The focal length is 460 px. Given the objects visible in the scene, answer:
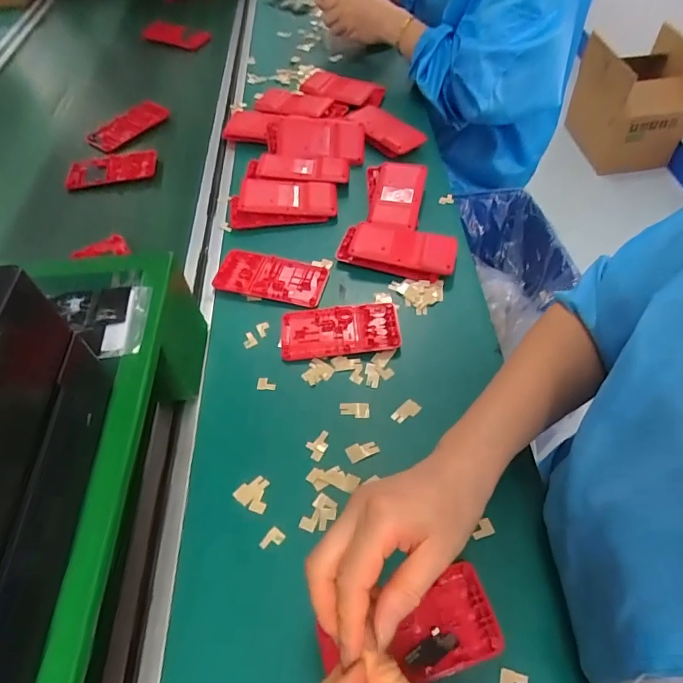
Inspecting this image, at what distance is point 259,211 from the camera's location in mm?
582

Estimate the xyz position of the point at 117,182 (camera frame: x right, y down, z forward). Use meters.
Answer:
(-0.302, -0.217, 0.659)

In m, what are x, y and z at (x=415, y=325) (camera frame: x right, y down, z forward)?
(0.081, -0.017, 0.497)

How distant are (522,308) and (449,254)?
32.6cm

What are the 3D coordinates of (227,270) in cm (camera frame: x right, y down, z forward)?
(-12.7, -8.1, 53.5)

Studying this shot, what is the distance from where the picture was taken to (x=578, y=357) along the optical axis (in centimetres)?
34.3

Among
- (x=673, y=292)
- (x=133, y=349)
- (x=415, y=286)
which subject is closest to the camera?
(x=673, y=292)

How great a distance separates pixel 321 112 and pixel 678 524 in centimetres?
70.2

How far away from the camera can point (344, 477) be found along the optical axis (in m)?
0.398

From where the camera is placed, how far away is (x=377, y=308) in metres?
0.499

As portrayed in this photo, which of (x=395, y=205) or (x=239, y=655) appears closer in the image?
(x=395, y=205)

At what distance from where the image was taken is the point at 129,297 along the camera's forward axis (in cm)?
38.2

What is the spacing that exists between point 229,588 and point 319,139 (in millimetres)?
640

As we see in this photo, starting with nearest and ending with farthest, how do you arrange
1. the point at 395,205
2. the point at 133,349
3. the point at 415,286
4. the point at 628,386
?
the point at 628,386
the point at 133,349
the point at 415,286
the point at 395,205

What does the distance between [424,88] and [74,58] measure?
32.63 inches

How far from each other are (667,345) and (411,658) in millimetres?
257

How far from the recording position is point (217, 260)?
57.4 cm

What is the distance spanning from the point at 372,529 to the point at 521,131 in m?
0.769

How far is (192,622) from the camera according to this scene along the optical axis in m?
0.621

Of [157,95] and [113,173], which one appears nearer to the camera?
[113,173]

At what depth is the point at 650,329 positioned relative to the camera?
0.236 meters

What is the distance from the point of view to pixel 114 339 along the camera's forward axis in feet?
1.192

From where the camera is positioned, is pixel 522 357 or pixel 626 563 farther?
pixel 522 357
